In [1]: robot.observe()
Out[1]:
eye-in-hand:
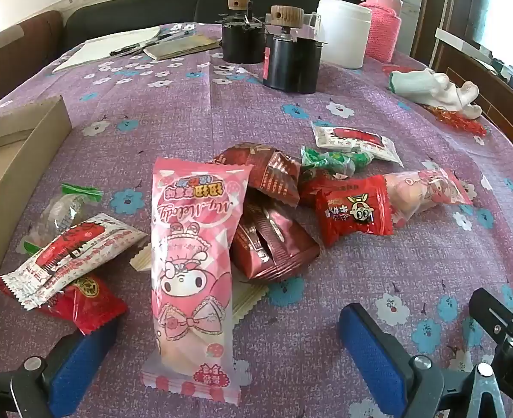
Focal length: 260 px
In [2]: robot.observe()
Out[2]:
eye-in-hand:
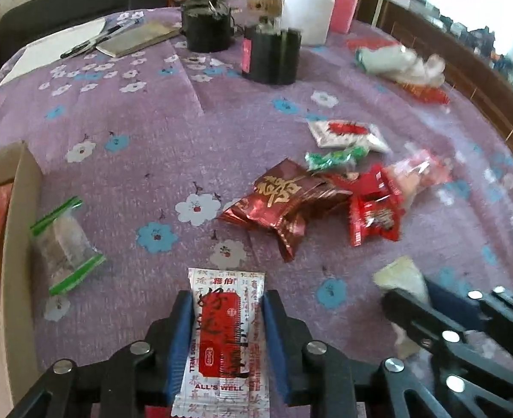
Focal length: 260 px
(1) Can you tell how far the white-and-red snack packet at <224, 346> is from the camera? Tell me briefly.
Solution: Depth: 3.8 inches.
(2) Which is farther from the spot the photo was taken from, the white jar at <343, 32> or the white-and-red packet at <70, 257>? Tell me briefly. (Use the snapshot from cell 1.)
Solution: the white jar
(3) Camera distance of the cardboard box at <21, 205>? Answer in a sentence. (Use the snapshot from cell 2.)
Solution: That's 4.4 inches.
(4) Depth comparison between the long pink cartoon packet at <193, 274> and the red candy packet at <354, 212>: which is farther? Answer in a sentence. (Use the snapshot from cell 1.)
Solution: The red candy packet lies farther out.
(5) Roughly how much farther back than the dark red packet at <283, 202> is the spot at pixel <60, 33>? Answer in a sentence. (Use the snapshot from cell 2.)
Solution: It's 7.8 inches farther away.
